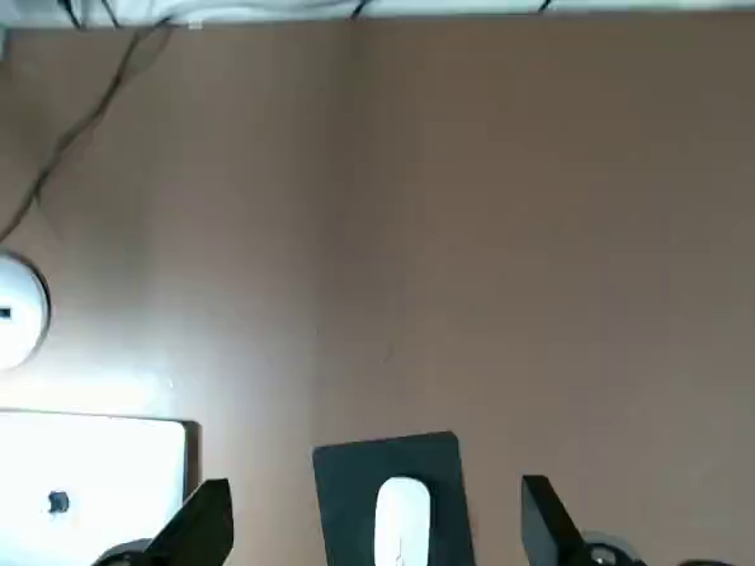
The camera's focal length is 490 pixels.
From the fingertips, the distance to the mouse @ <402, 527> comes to 40.2 cm.
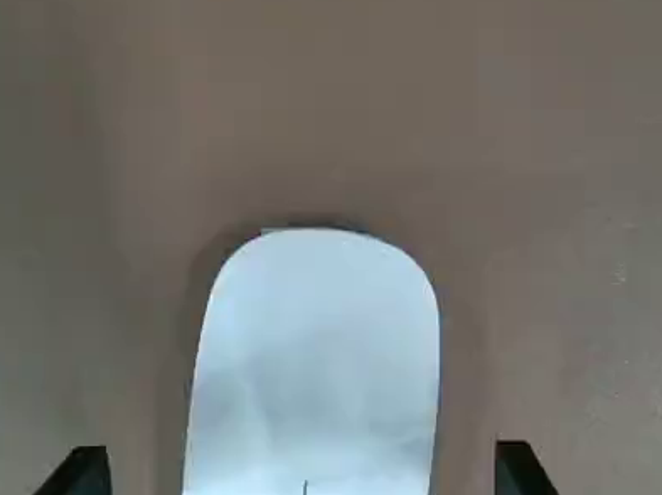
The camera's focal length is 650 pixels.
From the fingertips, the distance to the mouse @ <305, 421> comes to 0.7 cm.
